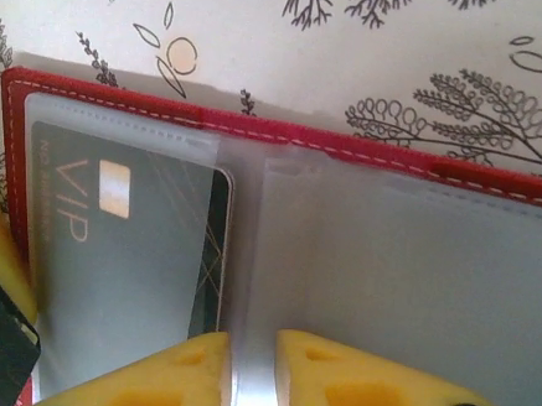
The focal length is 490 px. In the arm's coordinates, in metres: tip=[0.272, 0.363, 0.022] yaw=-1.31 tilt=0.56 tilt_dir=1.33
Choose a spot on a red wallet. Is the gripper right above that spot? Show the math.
Red wallet: pixel (345, 139)
Where the gripper would land: (268, 339)
Error right in the picture ≈ 0.015 m
Error up in the picture ≈ 0.043 m
Picture right, in the arm's axes = (cos(yaw), sin(yaw)) = (cos(-1.31), sin(-1.31)) = (0.258, -0.966)
Picture up, in the arm's axes = (-sin(yaw), cos(yaw)) = (0.966, 0.258)
Move = error right × picture right + error up × picture up = 0.015 × (0.258, -0.966) + 0.043 × (0.966, 0.258) = (0.045, -0.003) m
Target = tip + move = (0.272, 0.363) + (0.045, -0.003) = (0.317, 0.360) m
Distance to move = √(0.045² + (-0.003)²) = 0.045 m
Lined up (within 0.02 m)? 0.045 ≥ 0.02, so no
